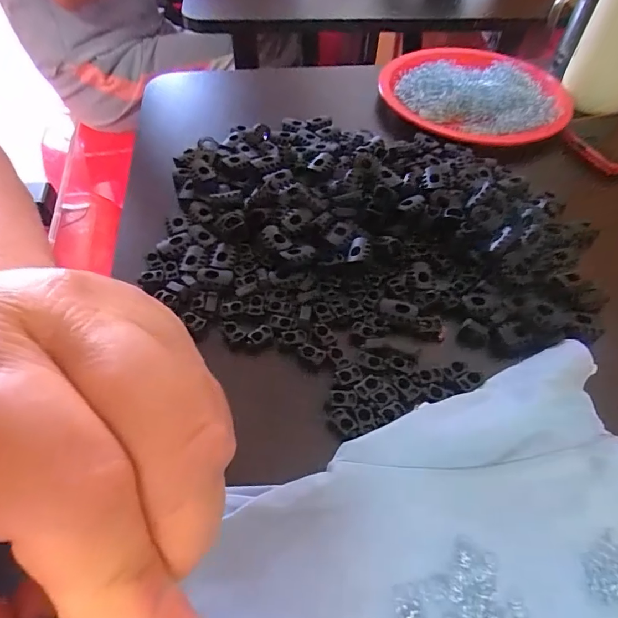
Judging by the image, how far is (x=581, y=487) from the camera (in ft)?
0.626

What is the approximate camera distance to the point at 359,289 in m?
0.254

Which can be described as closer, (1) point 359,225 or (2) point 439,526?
(2) point 439,526

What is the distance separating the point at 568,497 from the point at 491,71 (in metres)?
0.342

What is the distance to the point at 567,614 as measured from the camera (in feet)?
0.554

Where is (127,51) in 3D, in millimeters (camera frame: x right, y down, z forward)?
(-296, -419, 717)

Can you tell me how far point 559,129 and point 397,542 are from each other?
328 mm

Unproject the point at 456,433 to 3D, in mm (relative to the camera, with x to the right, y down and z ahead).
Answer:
(68, 57, 202)

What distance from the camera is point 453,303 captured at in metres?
0.252

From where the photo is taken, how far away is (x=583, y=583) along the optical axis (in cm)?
17.4

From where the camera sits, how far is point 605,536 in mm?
182

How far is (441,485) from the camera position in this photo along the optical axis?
193 mm

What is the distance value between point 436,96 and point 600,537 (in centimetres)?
32.7

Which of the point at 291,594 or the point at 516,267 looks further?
the point at 516,267

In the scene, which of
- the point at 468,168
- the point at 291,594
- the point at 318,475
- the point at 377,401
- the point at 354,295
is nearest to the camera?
the point at 291,594

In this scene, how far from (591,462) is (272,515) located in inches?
5.62

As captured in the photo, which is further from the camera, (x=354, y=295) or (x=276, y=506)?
(x=354, y=295)

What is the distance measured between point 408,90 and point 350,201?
0.515ft

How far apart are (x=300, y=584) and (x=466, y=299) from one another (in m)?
0.167

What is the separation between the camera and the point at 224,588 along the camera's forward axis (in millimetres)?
171

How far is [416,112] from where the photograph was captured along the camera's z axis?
1.145 feet

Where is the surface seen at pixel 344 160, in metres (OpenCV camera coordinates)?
(0.025, -0.104, 0.307)

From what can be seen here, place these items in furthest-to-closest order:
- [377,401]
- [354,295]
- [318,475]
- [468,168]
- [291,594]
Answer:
1. [468,168]
2. [354,295]
3. [377,401]
4. [318,475]
5. [291,594]
